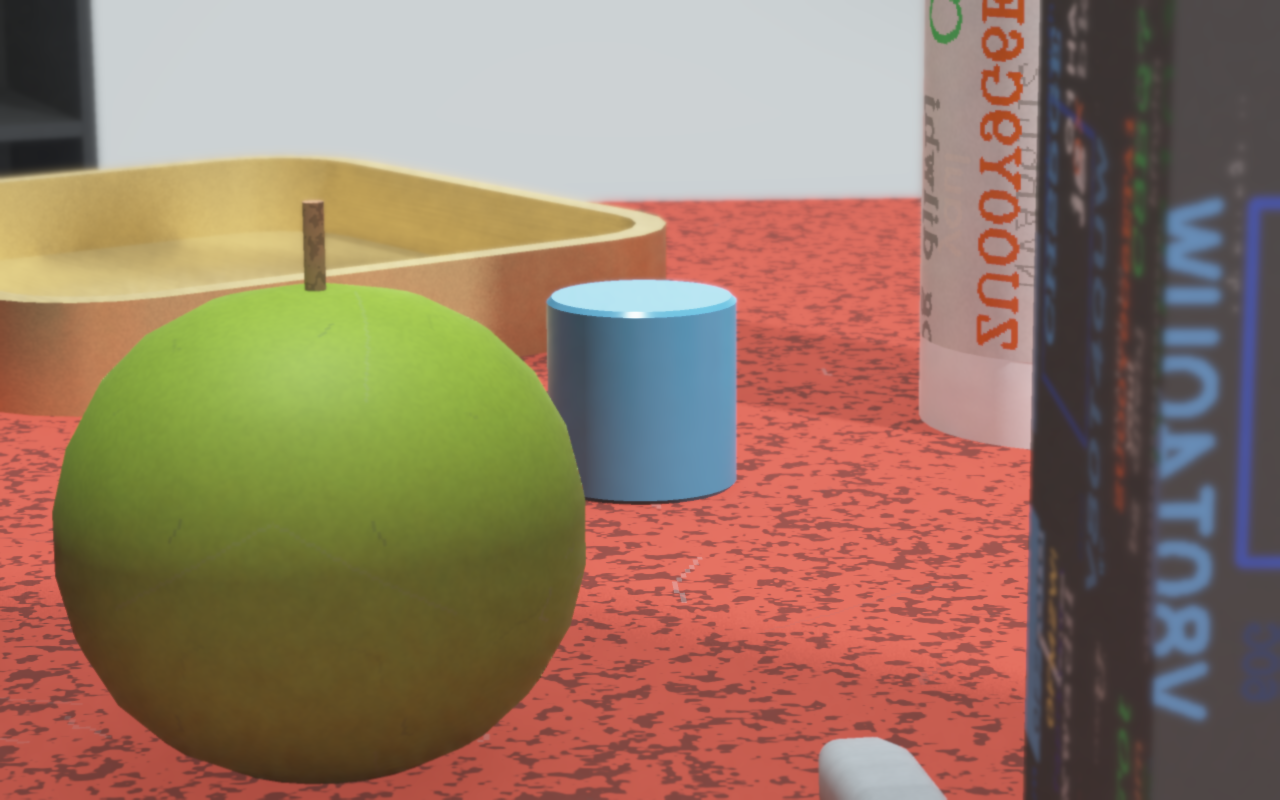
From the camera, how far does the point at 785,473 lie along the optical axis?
0.502 meters

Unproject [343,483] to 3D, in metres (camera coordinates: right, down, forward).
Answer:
(-0.032, 0.009, 0.325)

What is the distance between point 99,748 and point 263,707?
44 mm

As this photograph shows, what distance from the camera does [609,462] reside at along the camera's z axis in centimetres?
48.0

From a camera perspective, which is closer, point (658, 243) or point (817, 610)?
point (817, 610)

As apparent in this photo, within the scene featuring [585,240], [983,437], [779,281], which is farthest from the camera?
[779,281]

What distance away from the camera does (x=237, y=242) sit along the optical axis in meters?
0.719

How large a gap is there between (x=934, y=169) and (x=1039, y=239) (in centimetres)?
25.4

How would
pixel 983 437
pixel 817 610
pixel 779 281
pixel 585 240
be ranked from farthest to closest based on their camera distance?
1. pixel 779 281
2. pixel 585 240
3. pixel 983 437
4. pixel 817 610

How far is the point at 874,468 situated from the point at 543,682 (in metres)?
0.127

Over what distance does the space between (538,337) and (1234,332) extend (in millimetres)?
399

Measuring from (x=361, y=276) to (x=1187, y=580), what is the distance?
376 millimetres

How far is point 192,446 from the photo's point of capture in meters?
0.329

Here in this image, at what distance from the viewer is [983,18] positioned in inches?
20.03

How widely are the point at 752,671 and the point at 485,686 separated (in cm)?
6.5

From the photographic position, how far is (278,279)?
1.856ft

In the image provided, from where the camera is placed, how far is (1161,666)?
211mm

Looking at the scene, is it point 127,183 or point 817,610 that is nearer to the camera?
point 817,610

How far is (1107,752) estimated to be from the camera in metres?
0.234

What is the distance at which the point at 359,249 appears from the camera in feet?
2.324

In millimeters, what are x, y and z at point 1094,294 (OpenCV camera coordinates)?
(36, -8, 239)

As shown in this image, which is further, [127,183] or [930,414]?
[127,183]

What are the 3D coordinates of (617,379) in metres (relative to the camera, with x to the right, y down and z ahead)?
(-0.004, -0.003, 0.477)
